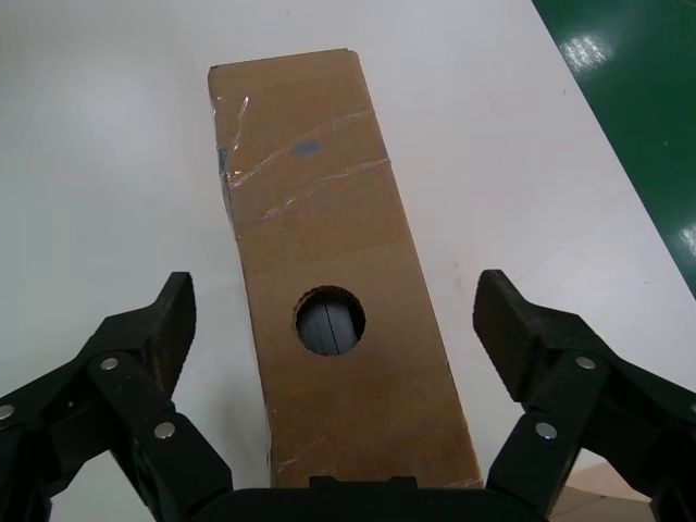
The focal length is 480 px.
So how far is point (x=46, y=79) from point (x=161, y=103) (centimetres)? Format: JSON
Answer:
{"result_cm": 11.4}
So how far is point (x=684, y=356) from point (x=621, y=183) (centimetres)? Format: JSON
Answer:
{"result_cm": 15.5}
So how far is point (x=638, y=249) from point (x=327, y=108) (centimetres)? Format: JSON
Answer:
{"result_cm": 37.6}
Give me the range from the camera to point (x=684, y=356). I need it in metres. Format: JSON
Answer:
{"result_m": 0.401}
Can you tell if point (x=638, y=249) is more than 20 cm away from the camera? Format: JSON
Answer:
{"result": true}
